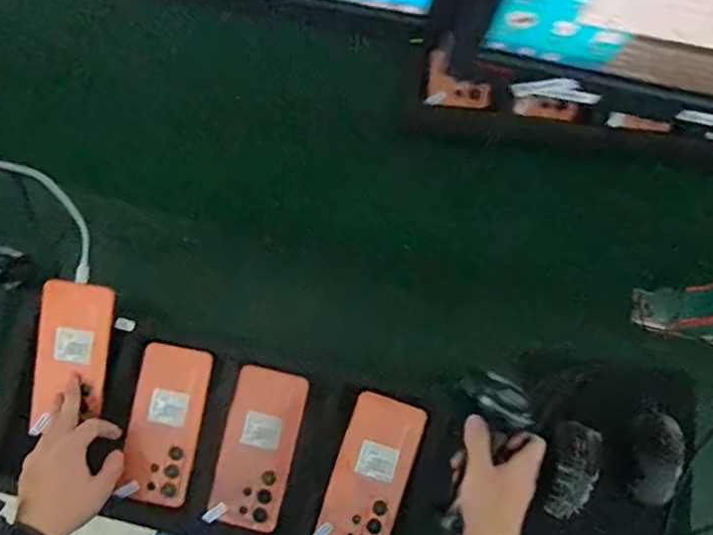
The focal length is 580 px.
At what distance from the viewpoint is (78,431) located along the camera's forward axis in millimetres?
569

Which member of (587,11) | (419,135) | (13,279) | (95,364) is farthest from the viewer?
(419,135)

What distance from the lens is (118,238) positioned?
2.080 ft

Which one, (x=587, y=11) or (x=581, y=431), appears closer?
(x=587, y=11)

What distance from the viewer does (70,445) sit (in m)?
0.552

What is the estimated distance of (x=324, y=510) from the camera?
0.616 metres

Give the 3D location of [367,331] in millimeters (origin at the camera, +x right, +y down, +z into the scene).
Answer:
(11, 76, 677)

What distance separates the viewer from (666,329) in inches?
29.38

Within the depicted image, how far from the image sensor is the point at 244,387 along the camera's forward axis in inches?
25.29

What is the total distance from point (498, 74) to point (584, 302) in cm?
31.3

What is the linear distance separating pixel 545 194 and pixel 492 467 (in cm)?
40.5

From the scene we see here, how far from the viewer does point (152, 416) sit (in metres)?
0.628

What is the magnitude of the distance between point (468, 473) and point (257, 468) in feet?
0.744

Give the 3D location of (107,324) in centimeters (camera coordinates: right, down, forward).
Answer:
(-27.9, 6.4, 63.1)

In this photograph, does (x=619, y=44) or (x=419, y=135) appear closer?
(x=619, y=44)

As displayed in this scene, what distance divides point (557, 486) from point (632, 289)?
0.267 metres

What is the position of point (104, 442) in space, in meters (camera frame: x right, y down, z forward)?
(-0.273, 0.189, 0.599)

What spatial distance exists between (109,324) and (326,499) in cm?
30.9

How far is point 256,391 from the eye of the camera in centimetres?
64.3

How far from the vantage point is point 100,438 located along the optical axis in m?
0.596

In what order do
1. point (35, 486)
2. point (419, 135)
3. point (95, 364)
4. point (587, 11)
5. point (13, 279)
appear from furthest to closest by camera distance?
point (419, 135), point (13, 279), point (95, 364), point (35, 486), point (587, 11)

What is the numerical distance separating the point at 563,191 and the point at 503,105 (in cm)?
13.9

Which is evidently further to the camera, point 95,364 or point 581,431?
point 581,431
